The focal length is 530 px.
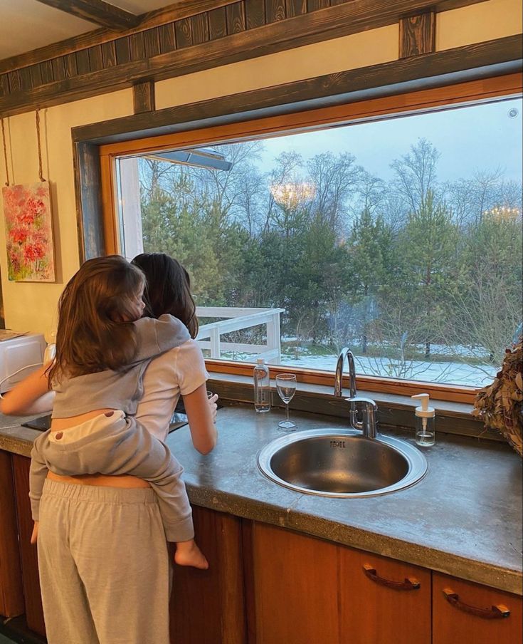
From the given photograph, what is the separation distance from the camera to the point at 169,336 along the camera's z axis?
1413mm

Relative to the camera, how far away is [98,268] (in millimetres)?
1312

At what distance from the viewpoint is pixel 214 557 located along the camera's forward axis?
1.47 metres

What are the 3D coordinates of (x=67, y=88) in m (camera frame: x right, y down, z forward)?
(-0.84, -1.01, 2.30)

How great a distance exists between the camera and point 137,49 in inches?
81.7

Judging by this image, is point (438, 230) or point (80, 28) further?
point (80, 28)

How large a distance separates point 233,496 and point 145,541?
243 mm

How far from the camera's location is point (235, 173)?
2.19 m

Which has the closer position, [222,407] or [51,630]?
[51,630]

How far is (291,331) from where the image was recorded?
2.15m

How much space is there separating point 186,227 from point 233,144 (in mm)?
434

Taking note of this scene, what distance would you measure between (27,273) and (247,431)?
148 cm

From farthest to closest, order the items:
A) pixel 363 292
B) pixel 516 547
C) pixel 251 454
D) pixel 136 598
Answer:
pixel 363 292 > pixel 251 454 > pixel 136 598 > pixel 516 547

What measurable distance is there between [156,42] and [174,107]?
0.25 meters

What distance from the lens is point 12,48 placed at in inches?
92.0

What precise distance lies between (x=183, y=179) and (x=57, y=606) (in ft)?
5.50

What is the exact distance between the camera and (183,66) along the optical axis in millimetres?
1973

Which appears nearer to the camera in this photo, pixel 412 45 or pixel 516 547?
pixel 516 547

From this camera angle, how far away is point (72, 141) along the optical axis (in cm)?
238

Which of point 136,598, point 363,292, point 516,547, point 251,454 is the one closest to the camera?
point 516,547

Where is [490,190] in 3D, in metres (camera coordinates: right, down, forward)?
(0.72, -0.41, 1.68)

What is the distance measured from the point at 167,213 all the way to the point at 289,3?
1020 millimetres

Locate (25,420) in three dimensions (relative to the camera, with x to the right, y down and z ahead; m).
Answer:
(-0.90, 0.38, 2.04)
